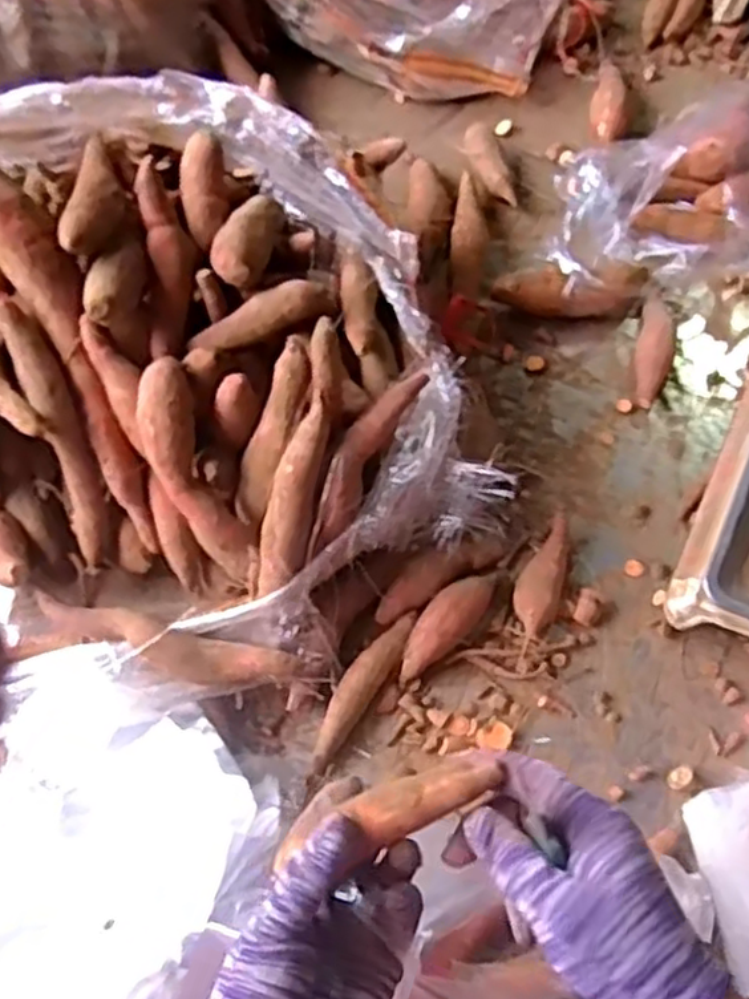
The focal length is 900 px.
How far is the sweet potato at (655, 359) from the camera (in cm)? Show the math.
Edge pixels: (663, 300), (642, 409)
Real size ≈ 9.4 cm
Size in pixels = √((663 − 642)² + (409 − 300)²) = 111 px
Depth = focal length × real size ÷ size in pixels = 900 × 9.4 ÷ 111 = 76.2 cm
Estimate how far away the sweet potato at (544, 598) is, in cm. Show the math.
Edge pixels: (558, 513), (523, 664)
Real size ≈ 12.0 cm
Size in pixels = √((558 − 523)² + (664 − 513)²) = 155 px
Depth = focal length × real size ÷ size in pixels = 900 × 12.0 ÷ 155 = 69.7 cm
